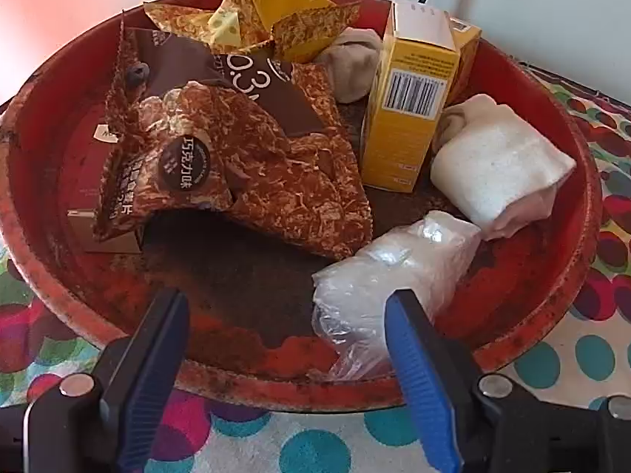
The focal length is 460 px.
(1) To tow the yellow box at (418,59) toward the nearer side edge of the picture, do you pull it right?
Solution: Yes
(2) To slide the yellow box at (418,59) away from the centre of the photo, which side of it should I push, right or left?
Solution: Left
